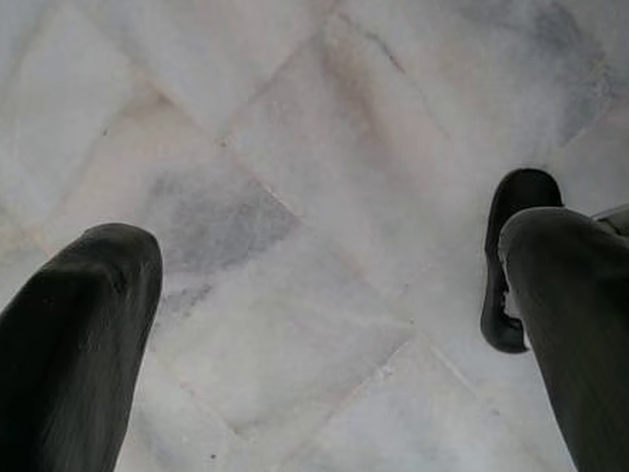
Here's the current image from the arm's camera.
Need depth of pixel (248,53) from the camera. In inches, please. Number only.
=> 25.0
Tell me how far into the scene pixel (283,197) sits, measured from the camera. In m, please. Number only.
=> 0.648
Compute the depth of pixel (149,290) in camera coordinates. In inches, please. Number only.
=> 3.8
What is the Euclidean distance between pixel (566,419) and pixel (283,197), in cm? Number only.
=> 57.4
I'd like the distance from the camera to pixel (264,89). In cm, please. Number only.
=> 63.7
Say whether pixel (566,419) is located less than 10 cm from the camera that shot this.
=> yes
